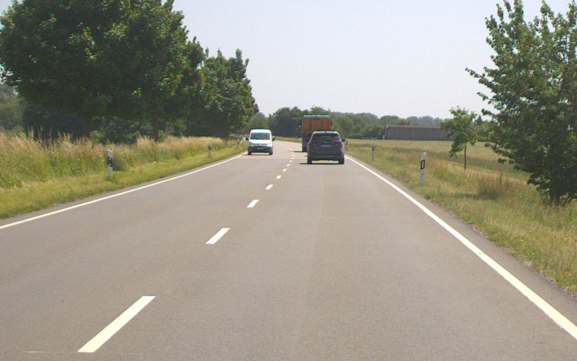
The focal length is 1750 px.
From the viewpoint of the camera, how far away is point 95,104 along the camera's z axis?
64486mm

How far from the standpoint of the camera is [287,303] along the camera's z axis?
1581 centimetres

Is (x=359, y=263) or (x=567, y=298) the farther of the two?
(x=359, y=263)

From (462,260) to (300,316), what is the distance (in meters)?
6.78

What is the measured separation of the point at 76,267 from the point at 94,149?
121 feet

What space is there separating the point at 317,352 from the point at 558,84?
3226 centimetres

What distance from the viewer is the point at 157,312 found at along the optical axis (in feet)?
49.4

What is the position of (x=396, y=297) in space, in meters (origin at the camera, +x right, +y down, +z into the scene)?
(1.02, 1.10, 16.53)

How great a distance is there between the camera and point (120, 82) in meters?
64.1

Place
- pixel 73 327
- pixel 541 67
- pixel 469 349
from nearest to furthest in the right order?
pixel 469 349, pixel 73 327, pixel 541 67

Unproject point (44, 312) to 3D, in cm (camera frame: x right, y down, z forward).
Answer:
(-208, 112, 1497)

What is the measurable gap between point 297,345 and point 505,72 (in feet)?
108

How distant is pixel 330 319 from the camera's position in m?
14.5

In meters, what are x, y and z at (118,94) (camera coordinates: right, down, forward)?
(-6.17, -3.10, 63.62)

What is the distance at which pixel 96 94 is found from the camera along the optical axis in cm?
6534

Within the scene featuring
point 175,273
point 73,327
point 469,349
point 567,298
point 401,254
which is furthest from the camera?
point 401,254

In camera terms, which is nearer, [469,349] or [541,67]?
[469,349]

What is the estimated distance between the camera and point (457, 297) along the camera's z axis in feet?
54.2

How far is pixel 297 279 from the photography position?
1842 centimetres

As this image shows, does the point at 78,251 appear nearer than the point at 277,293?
No

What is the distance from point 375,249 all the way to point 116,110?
4174cm

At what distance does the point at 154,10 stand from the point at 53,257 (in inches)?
1729

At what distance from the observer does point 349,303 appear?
15839mm
